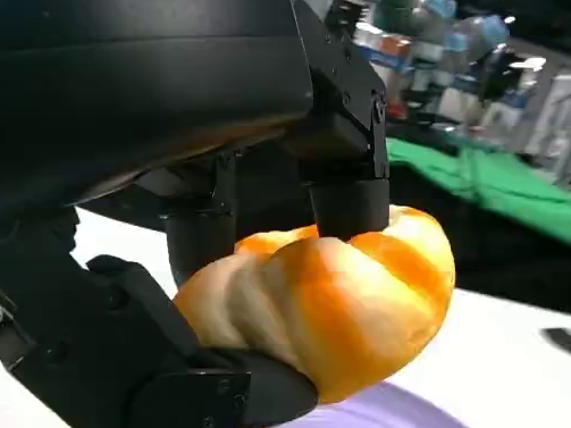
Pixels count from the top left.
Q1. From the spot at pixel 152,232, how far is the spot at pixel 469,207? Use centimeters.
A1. 50 centimeters.

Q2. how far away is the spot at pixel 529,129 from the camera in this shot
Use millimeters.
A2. 5203 millimeters.

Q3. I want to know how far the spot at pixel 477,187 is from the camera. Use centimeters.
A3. 71 centimeters.

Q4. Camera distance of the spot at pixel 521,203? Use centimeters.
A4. 71 centimeters.

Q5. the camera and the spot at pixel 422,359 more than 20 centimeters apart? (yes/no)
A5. Yes.

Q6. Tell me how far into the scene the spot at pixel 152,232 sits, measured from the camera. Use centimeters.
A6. 45 centimeters.

